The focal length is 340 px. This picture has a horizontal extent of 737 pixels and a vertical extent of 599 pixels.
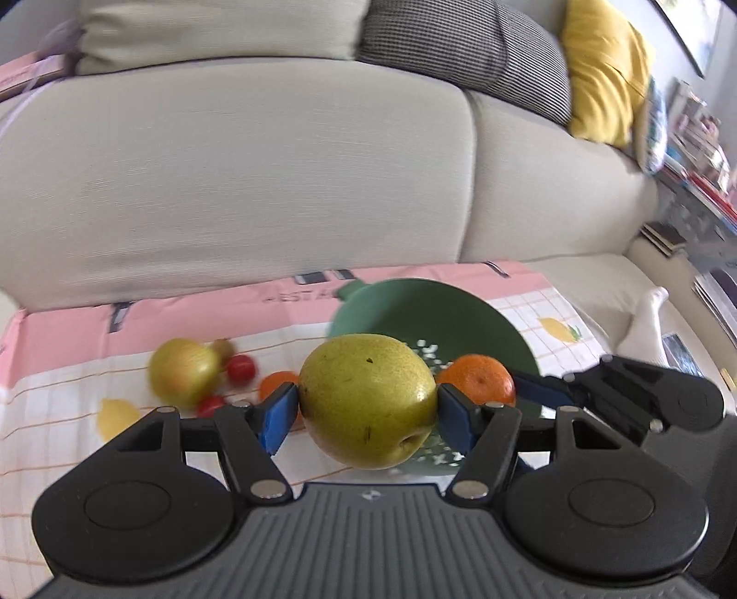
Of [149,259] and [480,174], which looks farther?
[480,174]

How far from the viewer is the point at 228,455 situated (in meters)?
0.071

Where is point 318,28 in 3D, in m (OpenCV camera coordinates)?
(-0.070, -0.378, 0.348)

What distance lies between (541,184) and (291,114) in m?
0.481

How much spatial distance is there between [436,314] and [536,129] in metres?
0.470

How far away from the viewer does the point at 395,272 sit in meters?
0.500

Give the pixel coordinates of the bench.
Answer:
[60,415]

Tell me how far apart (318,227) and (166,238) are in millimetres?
200

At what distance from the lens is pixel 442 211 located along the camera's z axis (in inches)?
20.39

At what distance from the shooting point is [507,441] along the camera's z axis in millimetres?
77

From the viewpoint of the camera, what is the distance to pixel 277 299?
39.2 cm

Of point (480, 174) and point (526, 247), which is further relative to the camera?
point (526, 247)

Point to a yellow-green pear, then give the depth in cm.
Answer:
(367,400), 12.0 cm

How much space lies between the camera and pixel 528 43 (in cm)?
44.2

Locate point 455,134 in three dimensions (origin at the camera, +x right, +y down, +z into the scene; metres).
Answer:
(0.133, -0.268, 0.475)

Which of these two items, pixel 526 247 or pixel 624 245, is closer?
pixel 526 247

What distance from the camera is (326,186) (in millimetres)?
423

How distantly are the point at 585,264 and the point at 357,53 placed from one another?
2.149ft

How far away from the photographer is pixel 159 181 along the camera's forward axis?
12.89 inches
